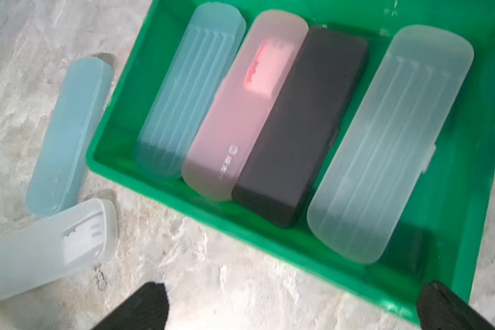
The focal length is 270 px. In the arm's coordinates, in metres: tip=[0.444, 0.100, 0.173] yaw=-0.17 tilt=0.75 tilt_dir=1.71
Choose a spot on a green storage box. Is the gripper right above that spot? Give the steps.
Green storage box: at (492, 124)
Where the gripper would land: (333, 249)
Offset right in the image ≈ 0.121 m
Offset up in the image ≈ 0.088 m
Image right, in the arm's axes = (cos(yaw), sin(yaw)) = (cos(-0.17), sin(-0.17)) = (0.986, -0.169)
Image up, in the arm's axes = (-sin(yaw), cos(yaw)) = (0.169, 0.986)
Move = offset right × image right + offset up × image up = 0.121 × (0.986, -0.169) + 0.088 × (0.169, 0.986) = (0.134, 0.066) m
Goal = tip + move = (0.444, 0.100) + (0.134, 0.066) = (0.578, 0.166) m
Length of the move = √(0.134² + 0.066²) = 0.149 m
Lined up (within 0.02 m)? 0.149 ≥ 0.02, so no
